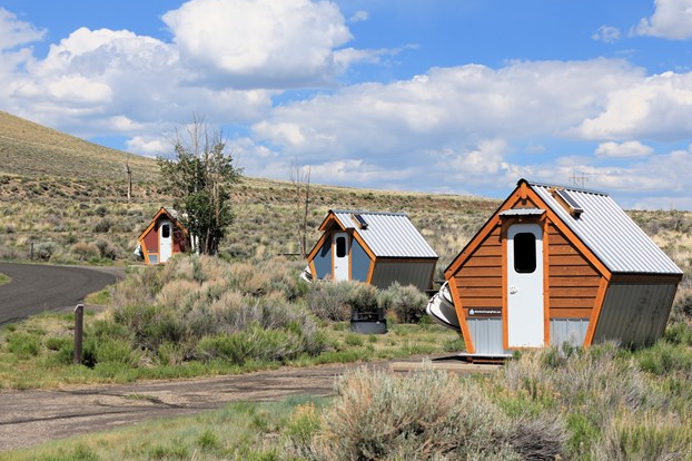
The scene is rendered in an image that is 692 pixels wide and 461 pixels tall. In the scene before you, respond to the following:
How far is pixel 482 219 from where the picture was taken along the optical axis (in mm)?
74335

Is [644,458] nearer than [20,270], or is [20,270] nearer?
[644,458]

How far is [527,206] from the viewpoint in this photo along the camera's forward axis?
17694 mm

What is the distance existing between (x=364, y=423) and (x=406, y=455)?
425 millimetres

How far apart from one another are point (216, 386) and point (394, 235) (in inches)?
645

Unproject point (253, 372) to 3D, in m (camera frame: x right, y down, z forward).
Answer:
(-1.73, 2.64, 17.76)

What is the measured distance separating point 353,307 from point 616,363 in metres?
15.5

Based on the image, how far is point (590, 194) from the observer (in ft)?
65.1

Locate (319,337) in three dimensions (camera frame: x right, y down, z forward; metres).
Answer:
(-0.57, 2.32, 20.59)

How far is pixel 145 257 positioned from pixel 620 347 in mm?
35841

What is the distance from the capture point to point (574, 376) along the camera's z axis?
10880 mm

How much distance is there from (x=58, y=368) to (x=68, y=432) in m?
6.21

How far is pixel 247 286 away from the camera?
1002 inches

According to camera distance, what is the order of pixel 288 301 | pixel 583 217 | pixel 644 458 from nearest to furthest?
1. pixel 644 458
2. pixel 583 217
3. pixel 288 301

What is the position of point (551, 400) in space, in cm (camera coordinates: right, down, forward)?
(214, 177, 994)

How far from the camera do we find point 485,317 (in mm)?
18076

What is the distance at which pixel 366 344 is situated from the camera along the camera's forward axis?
22.2 metres

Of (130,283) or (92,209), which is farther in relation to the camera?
(92,209)

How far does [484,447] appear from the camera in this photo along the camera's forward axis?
765 centimetres

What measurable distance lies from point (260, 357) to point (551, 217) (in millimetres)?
6201

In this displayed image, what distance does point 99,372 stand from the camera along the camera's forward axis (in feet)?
54.9

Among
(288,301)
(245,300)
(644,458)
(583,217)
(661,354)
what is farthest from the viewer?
(288,301)

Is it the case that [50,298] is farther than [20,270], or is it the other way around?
[20,270]
